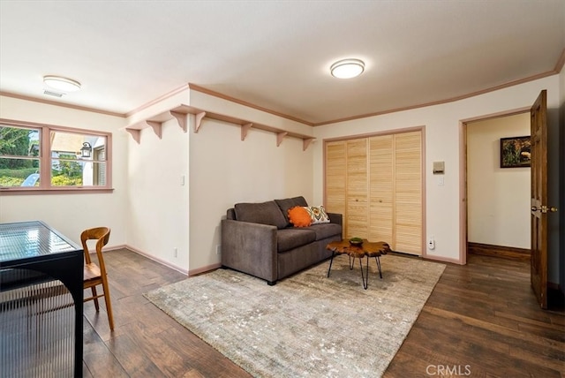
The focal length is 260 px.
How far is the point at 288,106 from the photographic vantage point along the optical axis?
157 inches

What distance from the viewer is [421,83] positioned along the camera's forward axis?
3109mm

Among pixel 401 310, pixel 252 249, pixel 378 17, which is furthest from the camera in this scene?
pixel 252 249

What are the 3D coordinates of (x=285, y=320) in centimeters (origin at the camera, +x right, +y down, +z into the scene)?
(3, 110, 215)

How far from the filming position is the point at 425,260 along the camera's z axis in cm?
383

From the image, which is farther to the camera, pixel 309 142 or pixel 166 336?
pixel 309 142

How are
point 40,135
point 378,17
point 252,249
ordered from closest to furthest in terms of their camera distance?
point 378,17 < point 252,249 < point 40,135

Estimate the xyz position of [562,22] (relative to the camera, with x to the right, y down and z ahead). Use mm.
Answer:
(2150, -1277, 1974)

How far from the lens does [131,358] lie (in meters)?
1.71

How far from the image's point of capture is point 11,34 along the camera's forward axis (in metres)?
2.10

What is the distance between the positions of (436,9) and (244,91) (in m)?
2.20

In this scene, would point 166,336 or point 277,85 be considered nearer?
point 166,336

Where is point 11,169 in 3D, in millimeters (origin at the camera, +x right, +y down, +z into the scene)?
(-3718, -273, 3535)

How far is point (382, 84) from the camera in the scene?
3.12 m

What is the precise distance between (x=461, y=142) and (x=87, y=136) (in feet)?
18.9

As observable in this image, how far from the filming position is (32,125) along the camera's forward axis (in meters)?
3.64

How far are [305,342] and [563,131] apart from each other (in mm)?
3336

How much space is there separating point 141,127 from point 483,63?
14.6 ft

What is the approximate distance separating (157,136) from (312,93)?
2.29 m

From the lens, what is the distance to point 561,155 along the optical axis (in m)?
2.69

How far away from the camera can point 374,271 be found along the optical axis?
10.9ft

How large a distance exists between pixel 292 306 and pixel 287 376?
2.87ft
